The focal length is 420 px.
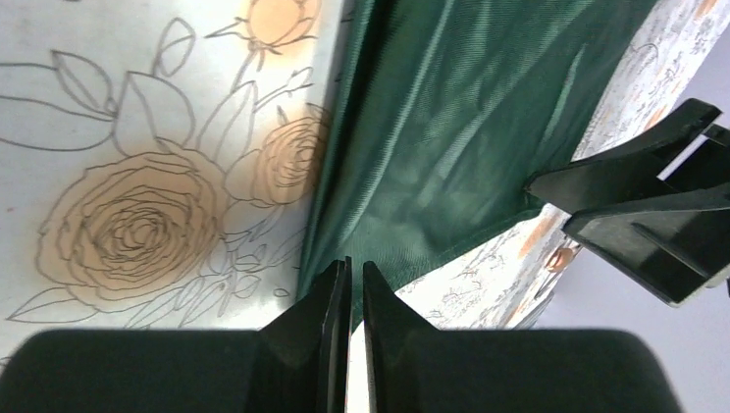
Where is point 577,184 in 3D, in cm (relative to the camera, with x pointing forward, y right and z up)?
(27.3, 13.7, 1.4)

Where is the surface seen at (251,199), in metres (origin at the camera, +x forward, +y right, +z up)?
(0.109, -0.030, 0.002)

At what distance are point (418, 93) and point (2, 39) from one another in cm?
10.0

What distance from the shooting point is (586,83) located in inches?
9.71

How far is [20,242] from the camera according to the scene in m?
0.074

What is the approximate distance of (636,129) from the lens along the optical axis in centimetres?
49.3

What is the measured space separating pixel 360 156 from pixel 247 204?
37 mm

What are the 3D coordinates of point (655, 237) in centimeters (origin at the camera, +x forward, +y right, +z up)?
(23.0, 15.9, -1.7)

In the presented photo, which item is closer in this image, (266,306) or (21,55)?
(21,55)

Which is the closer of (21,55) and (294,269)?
(21,55)

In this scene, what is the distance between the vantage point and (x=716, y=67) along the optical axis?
0.606 m

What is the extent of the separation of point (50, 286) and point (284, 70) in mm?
66

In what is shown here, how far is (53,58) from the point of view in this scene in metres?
0.063

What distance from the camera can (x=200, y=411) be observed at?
0.099 ft

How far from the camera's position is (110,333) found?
3.4 centimetres

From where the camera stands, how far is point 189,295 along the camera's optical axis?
112 mm

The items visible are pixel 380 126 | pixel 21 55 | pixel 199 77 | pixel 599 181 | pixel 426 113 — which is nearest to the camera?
pixel 21 55

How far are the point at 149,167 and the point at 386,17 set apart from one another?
0.067 metres

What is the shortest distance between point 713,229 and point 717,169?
5.1 centimetres

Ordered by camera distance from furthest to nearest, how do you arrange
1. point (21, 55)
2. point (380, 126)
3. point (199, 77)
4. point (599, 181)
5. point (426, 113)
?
point (599, 181), point (426, 113), point (380, 126), point (199, 77), point (21, 55)

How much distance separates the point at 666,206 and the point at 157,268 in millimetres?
239

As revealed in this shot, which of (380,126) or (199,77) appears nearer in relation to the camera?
(199,77)

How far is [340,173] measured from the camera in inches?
5.02
